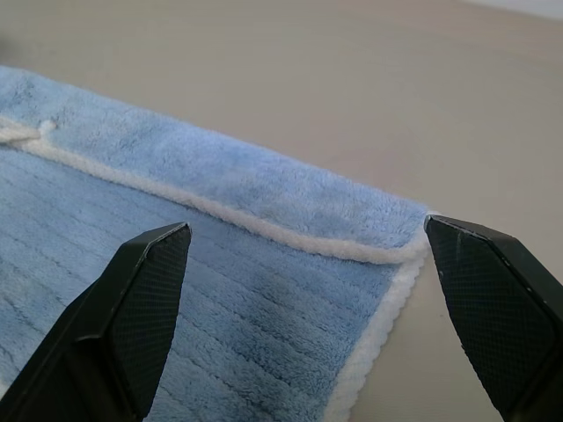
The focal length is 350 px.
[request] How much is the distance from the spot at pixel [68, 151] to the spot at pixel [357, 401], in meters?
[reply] 0.201
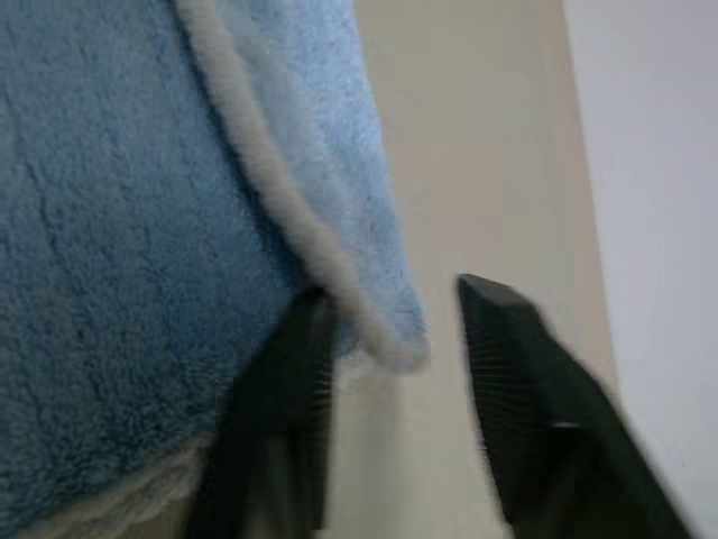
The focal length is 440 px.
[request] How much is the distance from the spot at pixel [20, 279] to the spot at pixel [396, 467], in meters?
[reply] 0.100
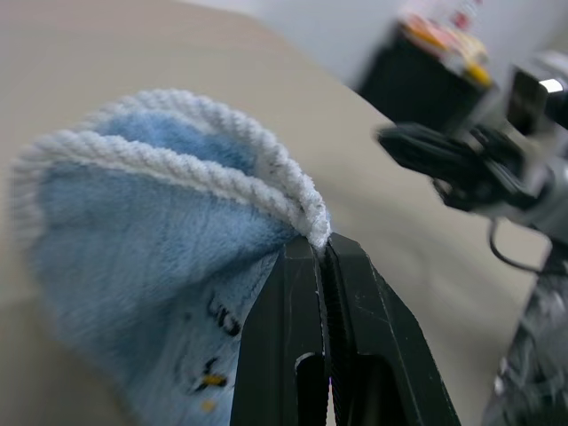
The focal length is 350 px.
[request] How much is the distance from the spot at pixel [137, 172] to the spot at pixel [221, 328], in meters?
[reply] 0.051
